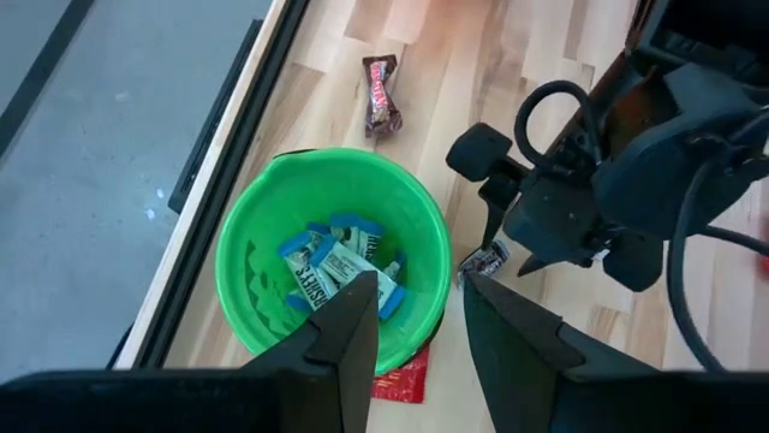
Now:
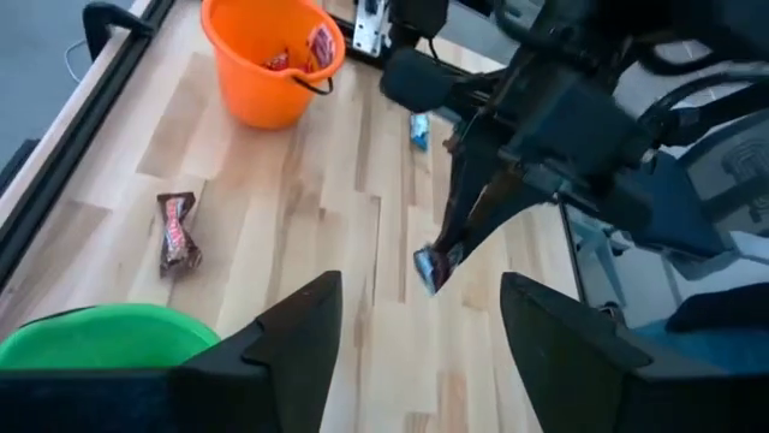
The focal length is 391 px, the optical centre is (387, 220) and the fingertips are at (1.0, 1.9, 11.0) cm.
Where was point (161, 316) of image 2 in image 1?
[374, 163]
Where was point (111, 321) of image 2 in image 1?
[334, 161]
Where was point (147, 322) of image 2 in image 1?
[363, 167]
